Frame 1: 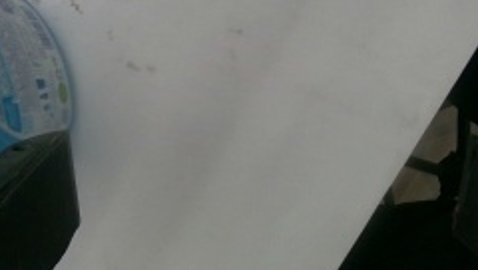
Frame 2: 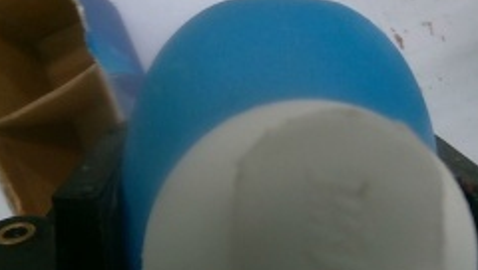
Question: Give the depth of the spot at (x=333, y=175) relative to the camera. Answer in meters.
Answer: Approximately 0.057m

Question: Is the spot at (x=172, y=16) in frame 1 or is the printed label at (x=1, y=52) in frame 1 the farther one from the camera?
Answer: The spot at (x=172, y=16) in frame 1

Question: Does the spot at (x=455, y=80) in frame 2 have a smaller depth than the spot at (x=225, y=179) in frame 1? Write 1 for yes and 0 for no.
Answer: 0

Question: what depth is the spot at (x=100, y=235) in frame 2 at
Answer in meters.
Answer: Approximately 0.072m

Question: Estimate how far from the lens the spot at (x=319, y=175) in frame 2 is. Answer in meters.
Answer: Approximately 0.057m

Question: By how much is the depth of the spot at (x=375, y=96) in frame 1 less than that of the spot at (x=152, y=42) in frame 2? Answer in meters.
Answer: 0.208m

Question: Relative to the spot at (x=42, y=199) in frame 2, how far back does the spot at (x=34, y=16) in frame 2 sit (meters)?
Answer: Approximately 0.059m

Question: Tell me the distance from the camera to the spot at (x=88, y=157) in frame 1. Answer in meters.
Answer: Approximately 0.243m

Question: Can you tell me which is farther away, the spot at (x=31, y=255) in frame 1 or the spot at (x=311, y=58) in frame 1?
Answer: The spot at (x=311, y=58) in frame 1

